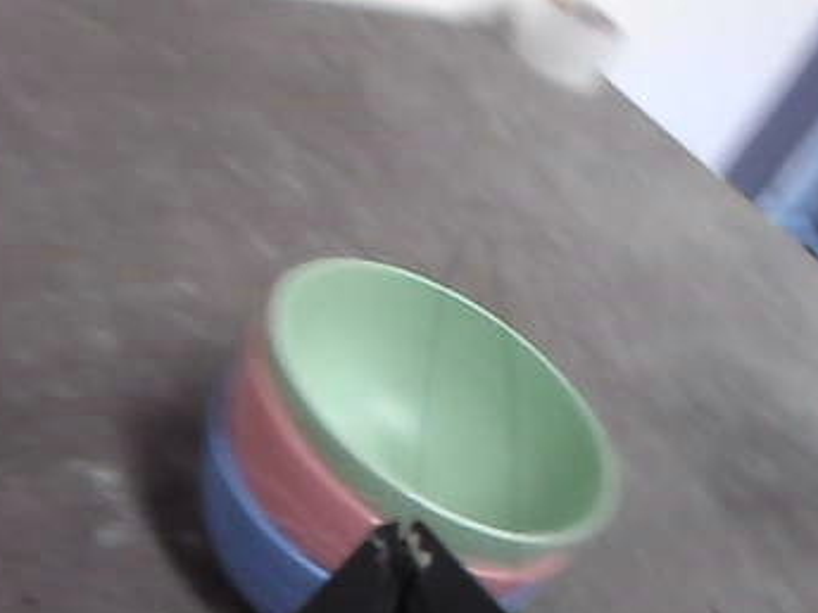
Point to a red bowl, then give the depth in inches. <269, 443>, 14 inches
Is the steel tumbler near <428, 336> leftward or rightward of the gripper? I can't answer that: there isn't a steel tumbler in the photo.
